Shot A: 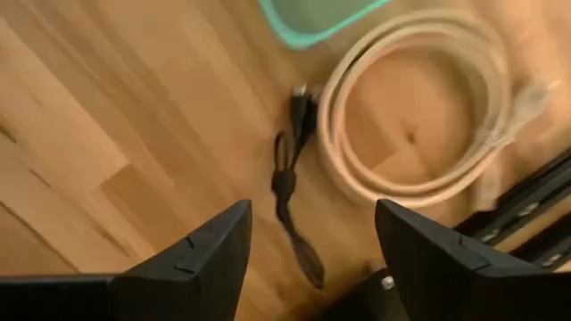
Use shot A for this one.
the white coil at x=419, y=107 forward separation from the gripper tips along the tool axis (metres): 0.125
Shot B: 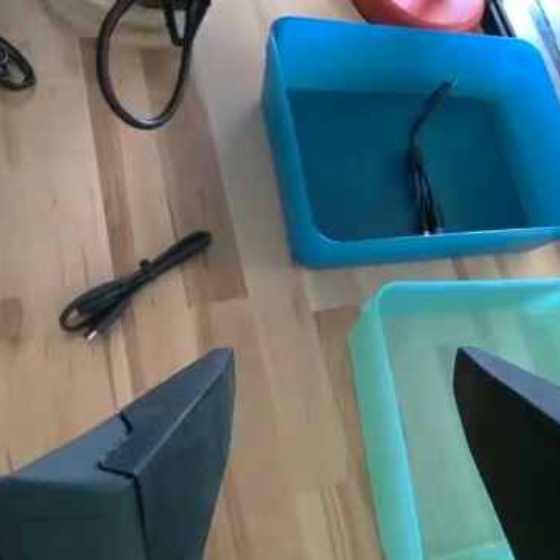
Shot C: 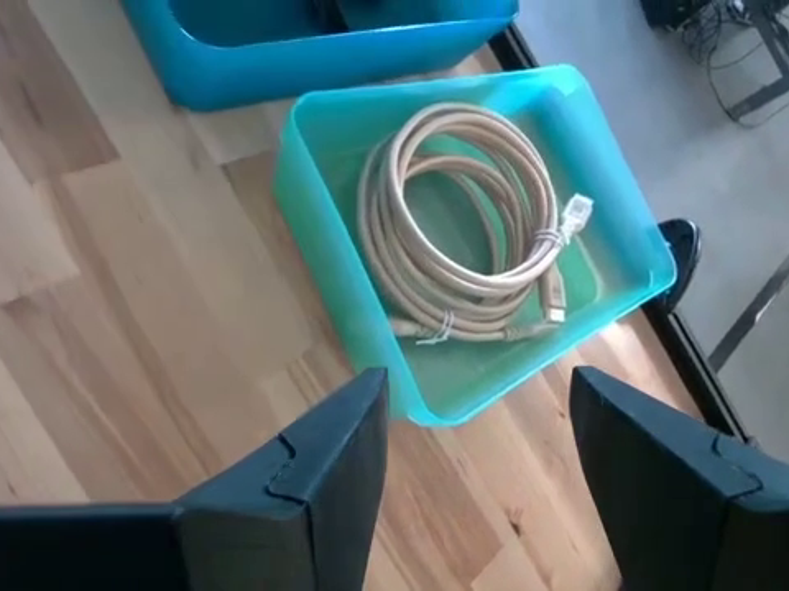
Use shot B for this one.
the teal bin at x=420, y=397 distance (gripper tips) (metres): 0.289
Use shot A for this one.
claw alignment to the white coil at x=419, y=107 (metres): 0.087 right and 0.017 up
